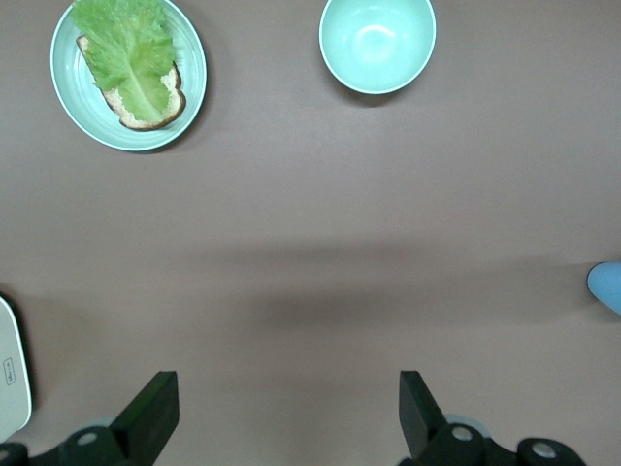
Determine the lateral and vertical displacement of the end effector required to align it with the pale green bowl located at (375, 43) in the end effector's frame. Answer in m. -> right 0.089 m / up 0.280 m
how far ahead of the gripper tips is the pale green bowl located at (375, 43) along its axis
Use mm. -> 336 mm
